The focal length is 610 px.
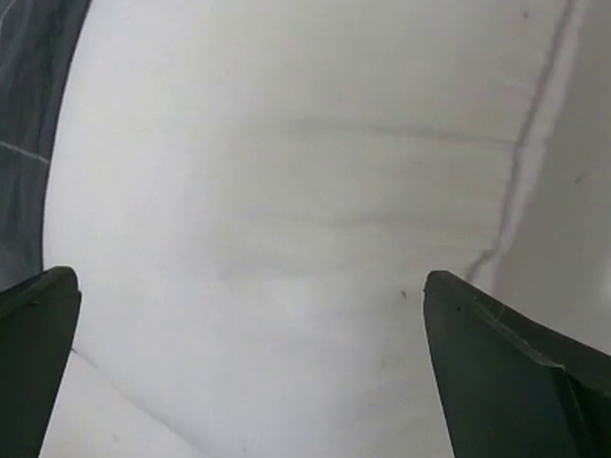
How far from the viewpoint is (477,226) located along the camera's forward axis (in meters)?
0.221

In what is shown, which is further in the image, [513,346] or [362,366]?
[362,366]

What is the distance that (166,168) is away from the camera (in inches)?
9.33

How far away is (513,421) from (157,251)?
17.0 cm

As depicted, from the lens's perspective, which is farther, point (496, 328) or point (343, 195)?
point (343, 195)

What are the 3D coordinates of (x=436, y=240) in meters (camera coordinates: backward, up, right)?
(-0.216, -0.004, 0.046)

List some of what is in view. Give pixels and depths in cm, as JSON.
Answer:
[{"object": "pillow", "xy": [320, 149], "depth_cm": 21.4}]

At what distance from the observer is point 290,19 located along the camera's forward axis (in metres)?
0.216

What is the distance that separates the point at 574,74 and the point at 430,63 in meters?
0.144

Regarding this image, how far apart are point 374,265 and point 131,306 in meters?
0.105

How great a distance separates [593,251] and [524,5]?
14.5 centimetres

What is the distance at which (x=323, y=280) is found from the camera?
0.712 ft

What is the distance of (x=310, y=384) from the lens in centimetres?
22.3

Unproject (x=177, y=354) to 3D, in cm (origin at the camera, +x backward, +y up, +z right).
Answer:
(-24.1, -5.0, -5.1)

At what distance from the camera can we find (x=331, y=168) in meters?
0.213

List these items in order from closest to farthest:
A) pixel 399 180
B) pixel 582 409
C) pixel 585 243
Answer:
pixel 582 409 < pixel 399 180 < pixel 585 243

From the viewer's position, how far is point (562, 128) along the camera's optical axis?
31.3 cm

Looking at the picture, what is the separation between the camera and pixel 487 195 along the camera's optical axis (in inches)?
8.61
